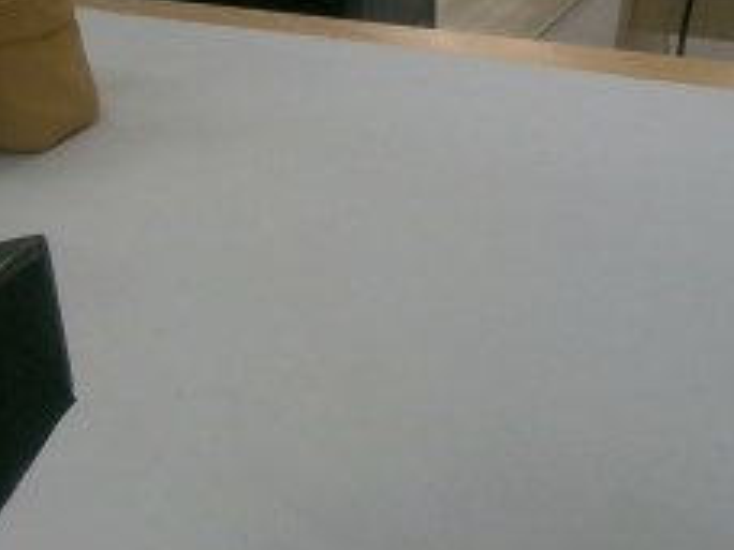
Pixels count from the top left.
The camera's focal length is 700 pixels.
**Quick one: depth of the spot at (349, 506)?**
Approx. 0.184 meters

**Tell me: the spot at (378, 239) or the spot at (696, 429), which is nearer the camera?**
The spot at (696, 429)

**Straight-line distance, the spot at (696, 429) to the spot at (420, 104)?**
Approx. 0.246 meters

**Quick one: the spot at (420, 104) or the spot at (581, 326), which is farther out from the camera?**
The spot at (420, 104)

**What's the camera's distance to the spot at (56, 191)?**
Approx. 0.331 meters

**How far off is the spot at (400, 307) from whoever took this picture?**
Approx. 0.249 meters

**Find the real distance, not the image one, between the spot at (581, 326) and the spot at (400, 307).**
Approx. 0.062 meters

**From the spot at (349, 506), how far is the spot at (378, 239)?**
Approx. 0.125 meters

